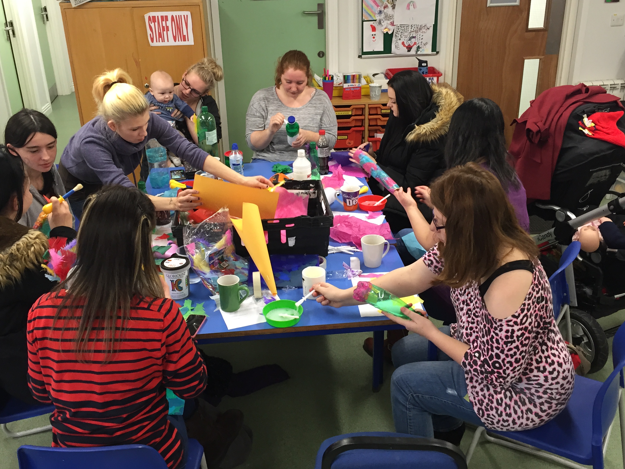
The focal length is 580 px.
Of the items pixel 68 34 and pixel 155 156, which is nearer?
pixel 155 156

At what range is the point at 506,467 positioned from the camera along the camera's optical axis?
238cm

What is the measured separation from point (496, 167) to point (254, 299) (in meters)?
1.34

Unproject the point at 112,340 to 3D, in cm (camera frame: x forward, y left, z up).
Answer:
(149, 51, -27)

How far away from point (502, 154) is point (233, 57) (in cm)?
320

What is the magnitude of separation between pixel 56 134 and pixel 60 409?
154 centimetres

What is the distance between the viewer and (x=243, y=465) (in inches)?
94.8

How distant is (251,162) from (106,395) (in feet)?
7.62

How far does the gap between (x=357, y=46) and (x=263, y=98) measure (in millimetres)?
1865

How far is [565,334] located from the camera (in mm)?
2663

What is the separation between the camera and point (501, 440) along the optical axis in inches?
97.6

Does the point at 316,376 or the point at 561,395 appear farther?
the point at 316,376

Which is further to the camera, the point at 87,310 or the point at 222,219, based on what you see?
the point at 222,219

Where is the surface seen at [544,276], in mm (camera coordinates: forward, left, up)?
(1734, -685, -123)

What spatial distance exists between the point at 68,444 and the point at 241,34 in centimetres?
428

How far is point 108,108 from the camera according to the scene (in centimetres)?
270

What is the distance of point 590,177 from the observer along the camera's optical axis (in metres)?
3.38

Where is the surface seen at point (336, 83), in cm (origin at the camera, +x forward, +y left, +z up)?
(512, -21, 133)

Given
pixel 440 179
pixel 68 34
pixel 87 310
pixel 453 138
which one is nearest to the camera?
pixel 87 310

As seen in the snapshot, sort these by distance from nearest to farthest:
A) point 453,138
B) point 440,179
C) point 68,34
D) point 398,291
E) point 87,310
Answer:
1. point 87,310
2. point 440,179
3. point 398,291
4. point 453,138
5. point 68,34

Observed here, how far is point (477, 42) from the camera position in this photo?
5.25m

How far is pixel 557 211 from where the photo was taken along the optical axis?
9.92 ft

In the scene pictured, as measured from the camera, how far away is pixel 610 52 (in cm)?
529
